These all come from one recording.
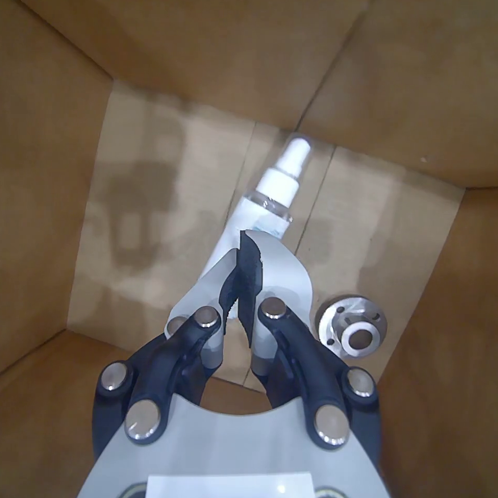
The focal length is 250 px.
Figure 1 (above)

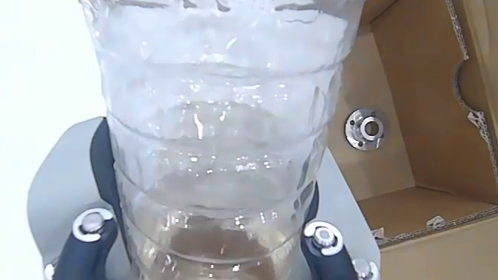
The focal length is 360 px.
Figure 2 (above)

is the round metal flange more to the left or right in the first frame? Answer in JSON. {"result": "right"}
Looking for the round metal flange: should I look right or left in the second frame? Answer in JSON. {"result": "right"}
